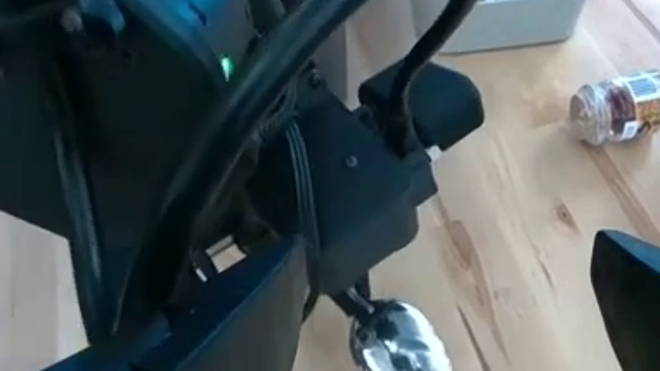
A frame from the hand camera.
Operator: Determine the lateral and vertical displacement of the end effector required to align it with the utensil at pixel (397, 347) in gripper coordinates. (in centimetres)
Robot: It's 1.6 cm left and 12.0 cm down.
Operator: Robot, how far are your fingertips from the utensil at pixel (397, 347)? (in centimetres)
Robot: Around 17.7 cm, I'd say.
